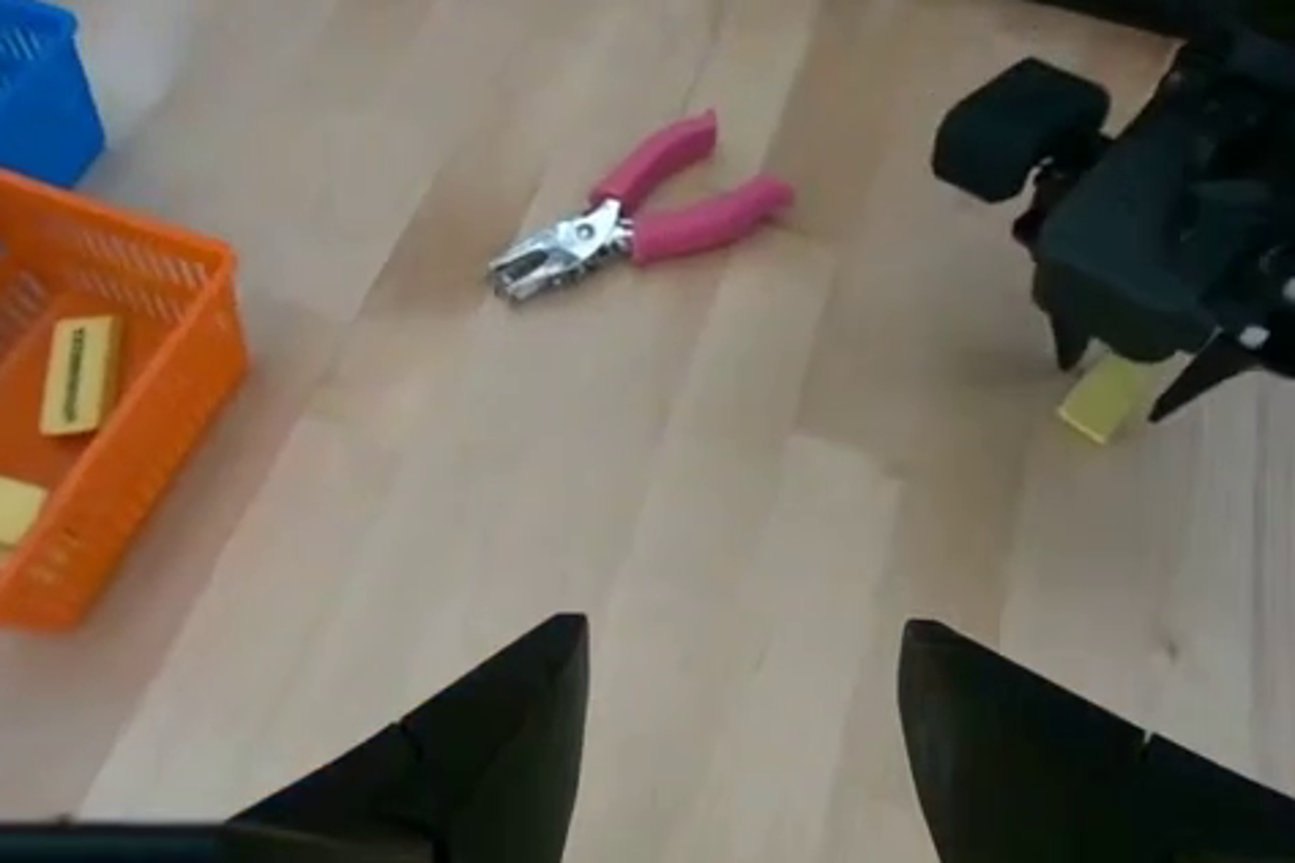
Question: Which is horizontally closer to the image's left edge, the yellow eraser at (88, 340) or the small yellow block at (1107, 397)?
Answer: The yellow eraser.

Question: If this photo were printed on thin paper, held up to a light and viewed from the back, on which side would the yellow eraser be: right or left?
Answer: Right.

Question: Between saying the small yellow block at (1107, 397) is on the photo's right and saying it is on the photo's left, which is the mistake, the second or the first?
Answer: The second.

